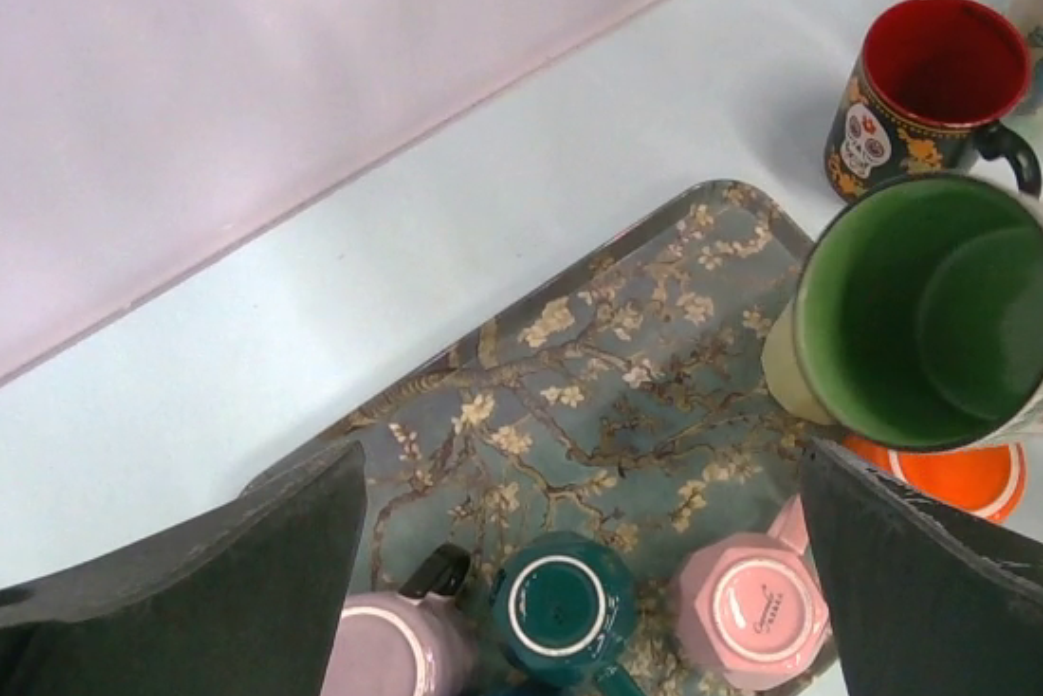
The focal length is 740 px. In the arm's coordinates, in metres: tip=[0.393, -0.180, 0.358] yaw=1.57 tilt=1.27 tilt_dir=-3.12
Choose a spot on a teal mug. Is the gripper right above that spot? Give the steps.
Teal mug: pixel (566, 609)
Where the gripper would land: (620, 584)
Offset right in the image ≈ -0.026 m
Offset up in the image ≈ -0.012 m
Image right, in the arm's axes = (cos(yaw), sin(yaw)) = (cos(1.57), sin(1.57)) = (0.001, 1.000)
Image up, in the arm's axes = (-sin(yaw), cos(yaw)) = (-1.000, 0.001)
Move = offset right * image right + offset up * image up = -0.026 * (0.001, 1.000) + (-0.012) * (-1.000, 0.001) = (0.012, -0.026) m
New position = tip + move = (0.393, -0.180) + (0.012, -0.026) = (0.405, -0.206) m
Distance to move = sqrt(0.012^2 + (-0.026)^2) = 0.029 m
Lined up (within 0.02 m)? 0.029 >= 0.02, so no
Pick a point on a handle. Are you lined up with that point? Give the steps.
Handle: pixel (994, 141)
Where the gripper would land: (620, 584)
Offset right in the image ≈ 0.237 m
Offset up in the image ≈ 0.263 m
Image right, in the arm's axes = (cos(yaw), sin(yaw)) = (cos(1.57), sin(1.57)) = (0.001, 1.000)
Image up, in the arm's axes = (-sin(yaw), cos(yaw)) = (-1.000, 0.001)
Move = offset right * image right + offset up * image up = 0.237 * (0.001, 1.000) + 0.263 * (-1.000, 0.001) = (-0.263, 0.237) m
New position = tip + move = (0.393, -0.180) + (-0.263, 0.237) = (0.130, 0.057) m
Distance to move = sqrt((-0.263)^2 + 0.237^2) = 0.354 m
Lined up (within 0.02 m)? 0.354 >= 0.02, so no
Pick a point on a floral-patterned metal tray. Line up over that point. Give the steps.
Floral-patterned metal tray: pixel (607, 412)
Where the gripper would land: (620, 584)
Offset right in the image ≈ -0.010 m
Offset up in the image ≈ 0.124 m
Image right, in the arm's axes = (cos(yaw), sin(yaw)) = (cos(1.57), sin(1.57)) = (0.001, 1.000)
Image up, in the arm's axes = (-sin(yaw), cos(yaw)) = (-1.000, 0.001)
Move = offset right * image right + offset up * image up = -0.010 * (0.001, 1.000) + 0.124 * (-1.000, 0.001) = (-0.124, -0.010) m
New position = tip + move = (0.393, -0.180) + (-0.124, -0.010) = (0.269, -0.190) m
Distance to move = sqrt((-0.124)^2 + (-0.010)^2) = 0.124 m
Lined up to begin with (within 0.02 m)? 0.124 >= 0.02, so no
